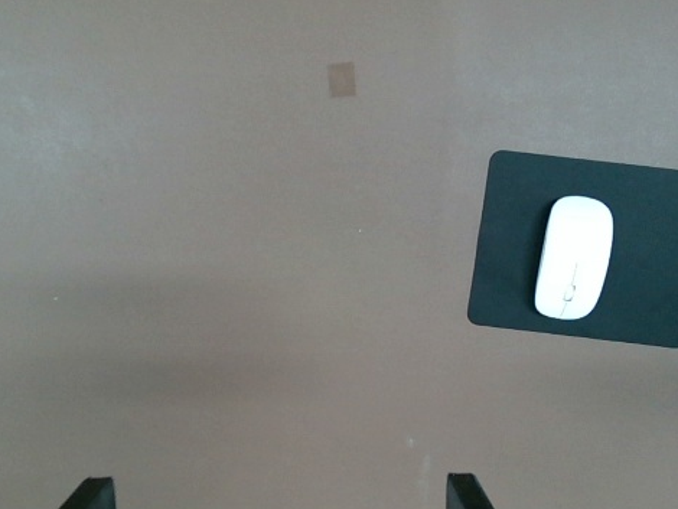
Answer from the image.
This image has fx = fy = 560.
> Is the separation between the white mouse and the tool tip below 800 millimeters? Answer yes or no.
Yes.
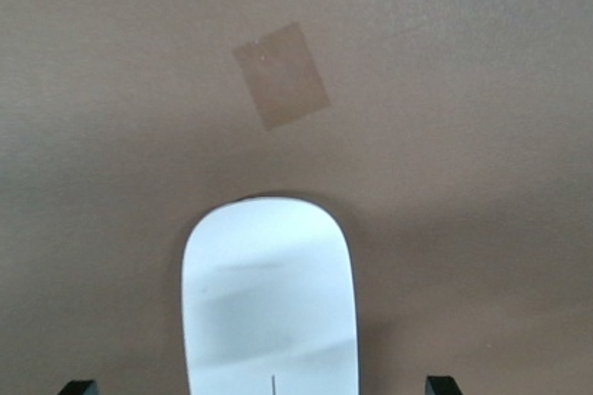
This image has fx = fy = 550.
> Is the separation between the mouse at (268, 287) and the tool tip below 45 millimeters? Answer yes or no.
Yes.
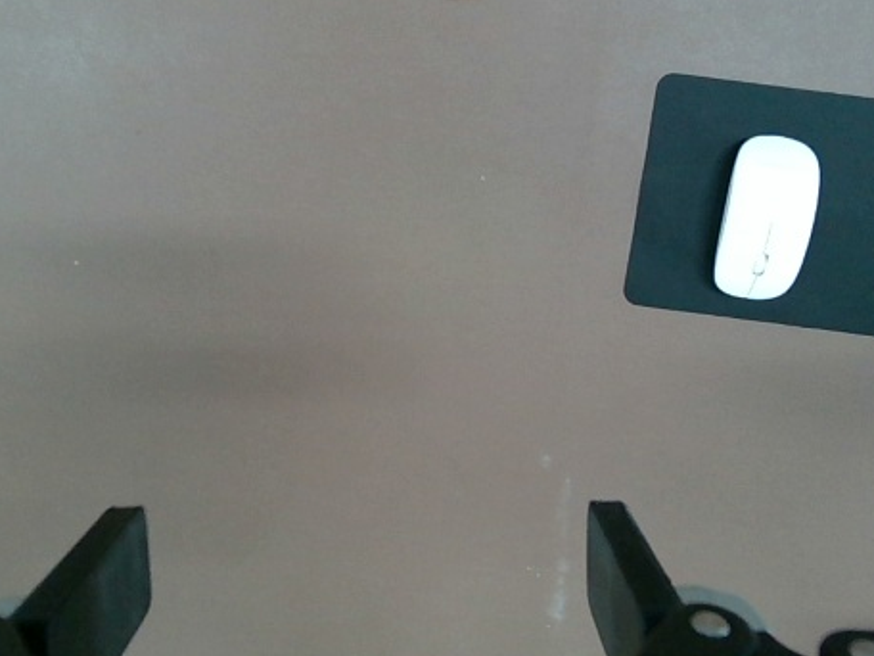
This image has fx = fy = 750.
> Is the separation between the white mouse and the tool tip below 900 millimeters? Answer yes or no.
Yes.
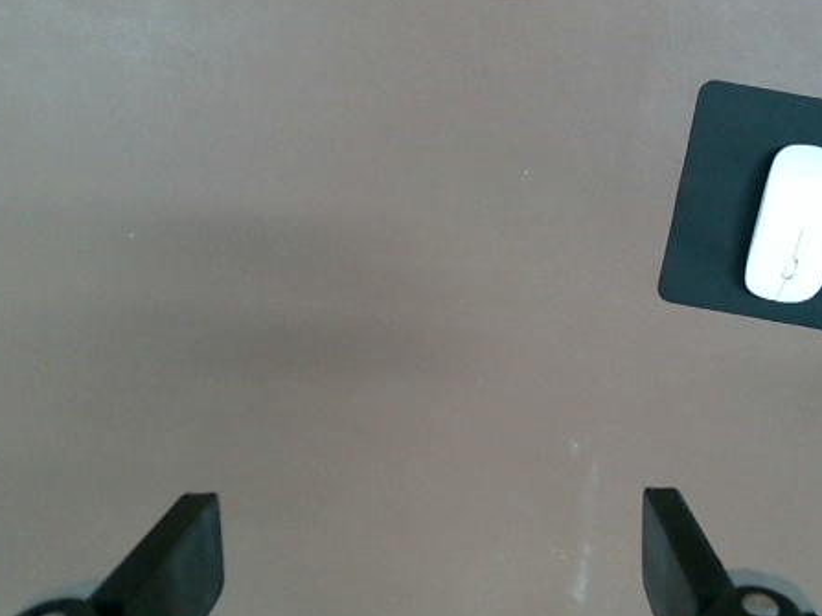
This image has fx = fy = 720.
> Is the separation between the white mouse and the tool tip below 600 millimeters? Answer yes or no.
Yes.
